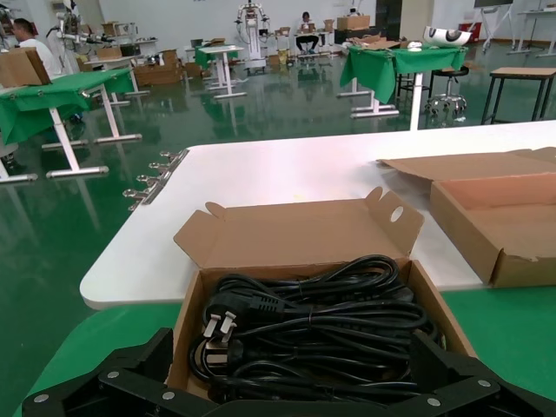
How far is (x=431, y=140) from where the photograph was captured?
75.9cm

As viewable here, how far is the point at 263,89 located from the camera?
5.031m

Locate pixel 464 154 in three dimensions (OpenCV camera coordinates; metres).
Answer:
(0.354, -0.098, 0.634)

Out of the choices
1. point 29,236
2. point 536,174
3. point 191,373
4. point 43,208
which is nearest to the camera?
point 191,373

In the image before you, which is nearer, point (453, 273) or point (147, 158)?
point (453, 273)

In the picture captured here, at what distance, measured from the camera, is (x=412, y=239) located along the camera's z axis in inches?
14.53

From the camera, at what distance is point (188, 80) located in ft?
19.410

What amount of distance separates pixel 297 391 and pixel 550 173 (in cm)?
46.6

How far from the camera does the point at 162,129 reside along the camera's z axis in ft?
12.060

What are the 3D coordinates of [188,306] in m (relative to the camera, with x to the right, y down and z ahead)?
(-0.084, 0.096, 0.327)

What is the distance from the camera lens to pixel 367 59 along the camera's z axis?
2.842 metres

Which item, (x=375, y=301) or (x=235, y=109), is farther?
(x=235, y=109)

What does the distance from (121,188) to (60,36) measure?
11.926ft

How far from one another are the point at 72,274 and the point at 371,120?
2798 mm

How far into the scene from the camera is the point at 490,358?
29.7 centimetres

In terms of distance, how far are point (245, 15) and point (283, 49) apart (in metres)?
0.859

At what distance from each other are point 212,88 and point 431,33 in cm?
342.6

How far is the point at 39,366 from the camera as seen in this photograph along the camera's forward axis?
46.68 inches

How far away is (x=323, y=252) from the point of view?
0.395m

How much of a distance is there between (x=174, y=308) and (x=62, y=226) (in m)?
2.027

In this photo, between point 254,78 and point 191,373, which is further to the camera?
point 254,78

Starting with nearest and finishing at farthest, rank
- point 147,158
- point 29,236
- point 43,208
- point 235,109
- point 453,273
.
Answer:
1. point 453,273
2. point 29,236
3. point 43,208
4. point 147,158
5. point 235,109

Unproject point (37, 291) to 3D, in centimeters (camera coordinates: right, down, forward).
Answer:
(-108.5, 38.7, 153.7)
